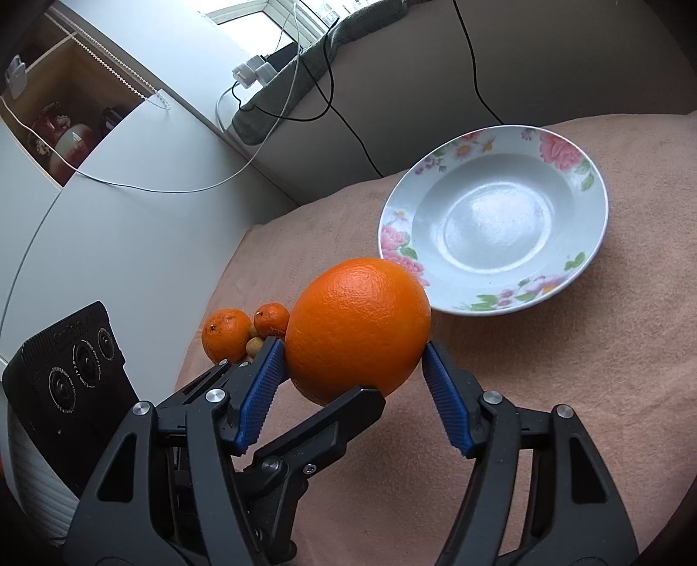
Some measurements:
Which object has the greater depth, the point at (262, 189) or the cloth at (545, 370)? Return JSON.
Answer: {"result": "point at (262, 189)"}
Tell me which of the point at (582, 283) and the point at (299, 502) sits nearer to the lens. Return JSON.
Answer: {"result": "point at (582, 283)"}
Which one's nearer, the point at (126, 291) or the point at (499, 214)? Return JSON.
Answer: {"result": "point at (499, 214)"}
